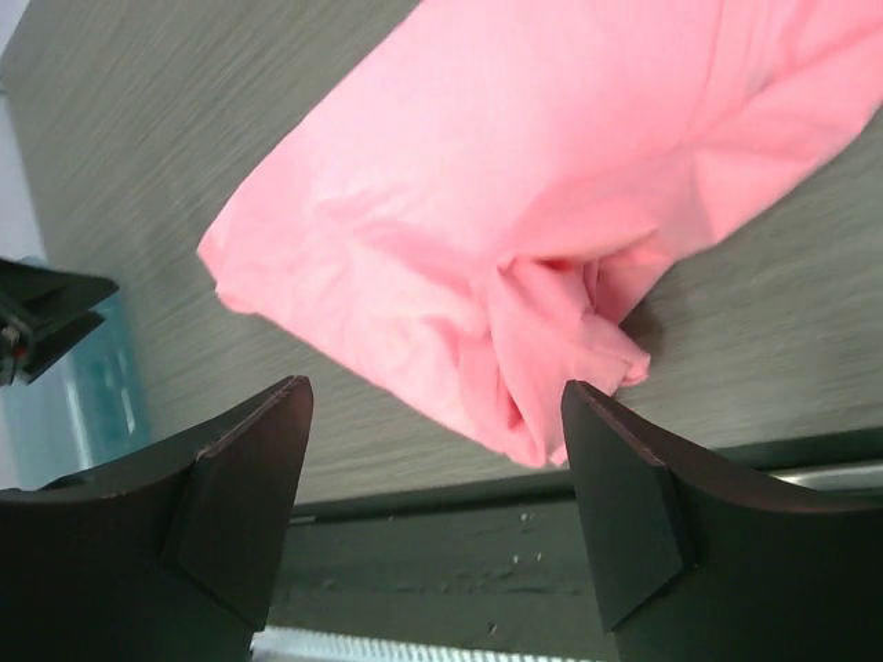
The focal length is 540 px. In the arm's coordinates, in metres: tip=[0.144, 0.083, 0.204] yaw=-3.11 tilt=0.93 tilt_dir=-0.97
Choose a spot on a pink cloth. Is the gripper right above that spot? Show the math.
Pink cloth: at (458, 228)
Spot straight below the gripper: (596, 341)
Gap right in the image ≈ -0.121 m
Gap up in the image ≈ 0.058 m
Image right, in the arm's axes = (cos(yaw), sin(yaw)) = (cos(-3.11), sin(-3.11)) = (-1.000, -0.032)
Image up, in the arm's axes = (-sin(yaw), cos(yaw)) = (0.032, -1.000)
Move = gap right × image right + gap up × image up = -0.121 × (-1.000, -0.032) + 0.058 × (0.032, -1.000) = (0.123, -0.054) m
Target = tip + move = (0.144, 0.083) + (0.123, -0.054) = (0.267, 0.029) m
Length of the move = √(0.123² + (-0.054)²) = 0.134 m
Lined up (within 0.02 m)? 0.134 ≥ 0.02, so no
